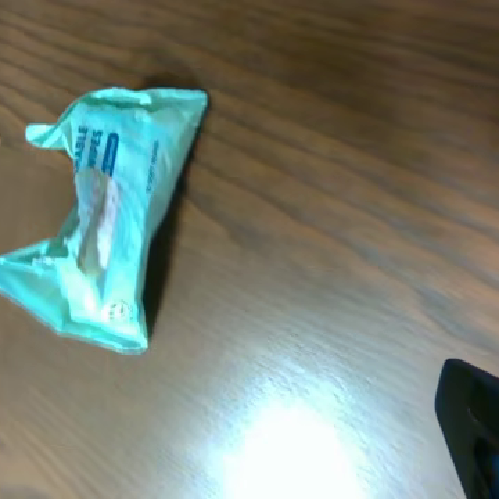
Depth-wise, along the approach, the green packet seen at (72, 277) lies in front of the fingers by 9.8 centimetres.
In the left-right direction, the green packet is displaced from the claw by 5.4 centimetres to the left.
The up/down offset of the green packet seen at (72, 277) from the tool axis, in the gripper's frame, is 2.1 centimetres down.
